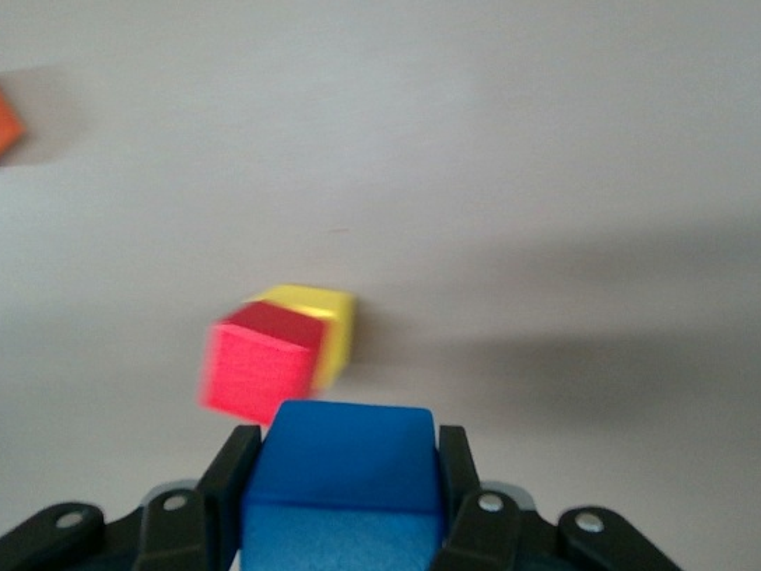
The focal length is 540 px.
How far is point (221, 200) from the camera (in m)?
0.364
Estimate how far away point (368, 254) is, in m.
0.353
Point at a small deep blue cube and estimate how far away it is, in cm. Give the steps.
Location: (340, 480)
Edges: (244, 497), (442, 497)
Size in pixels = 442 - 244 = 198 px
Actual size ≈ 4.6 cm
Depth = focal length · actual size / size in pixels = 540 · 4.6 / 198 = 12.5 cm
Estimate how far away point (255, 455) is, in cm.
15.0
